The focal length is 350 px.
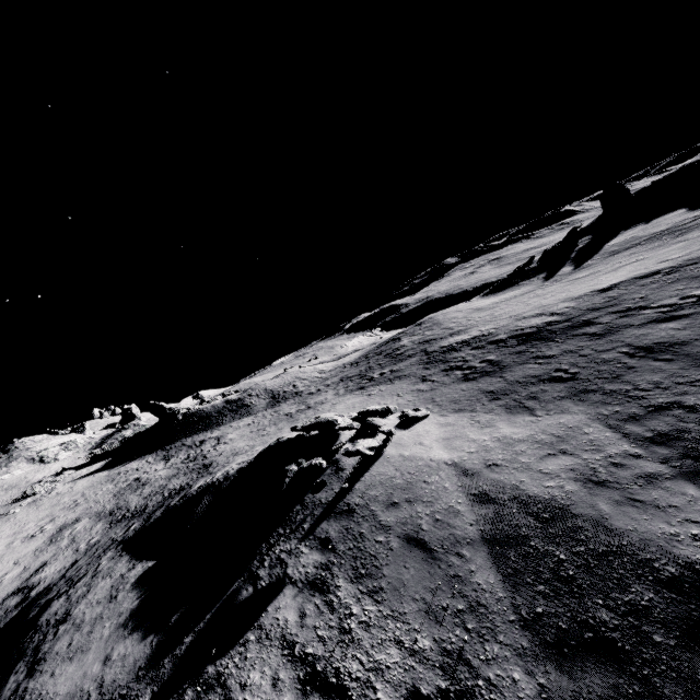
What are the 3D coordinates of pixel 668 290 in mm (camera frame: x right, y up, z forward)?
(13152, 2459, 14438)

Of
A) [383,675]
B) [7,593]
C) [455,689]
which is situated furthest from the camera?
[7,593]

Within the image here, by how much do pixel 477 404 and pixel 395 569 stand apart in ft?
23.3

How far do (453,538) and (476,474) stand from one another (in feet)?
6.40

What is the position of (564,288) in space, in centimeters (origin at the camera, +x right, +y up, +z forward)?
(1479, 425, 2408)

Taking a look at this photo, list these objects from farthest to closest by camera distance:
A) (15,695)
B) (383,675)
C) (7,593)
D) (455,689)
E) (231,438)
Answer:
1. (231,438)
2. (7,593)
3. (15,695)
4. (383,675)
5. (455,689)

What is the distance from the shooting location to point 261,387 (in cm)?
4359

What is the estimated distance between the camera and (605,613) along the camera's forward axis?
544 centimetres

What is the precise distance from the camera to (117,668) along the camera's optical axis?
7906 millimetres

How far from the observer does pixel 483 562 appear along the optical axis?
7.04 m

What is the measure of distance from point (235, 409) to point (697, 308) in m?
37.7

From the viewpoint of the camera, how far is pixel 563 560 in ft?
20.9

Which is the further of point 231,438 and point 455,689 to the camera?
point 231,438

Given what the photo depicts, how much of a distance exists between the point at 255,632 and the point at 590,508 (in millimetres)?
7212

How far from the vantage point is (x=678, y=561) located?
5531 millimetres

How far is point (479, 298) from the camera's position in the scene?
40719 mm

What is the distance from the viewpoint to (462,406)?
1341 centimetres

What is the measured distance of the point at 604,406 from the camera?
9.65 metres

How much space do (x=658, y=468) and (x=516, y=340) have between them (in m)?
10.6

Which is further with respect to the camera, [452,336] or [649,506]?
[452,336]

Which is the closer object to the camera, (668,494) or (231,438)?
(668,494)

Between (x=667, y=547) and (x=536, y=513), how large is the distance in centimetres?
210

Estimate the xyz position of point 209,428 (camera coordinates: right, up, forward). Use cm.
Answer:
(-1506, -838, 3750)
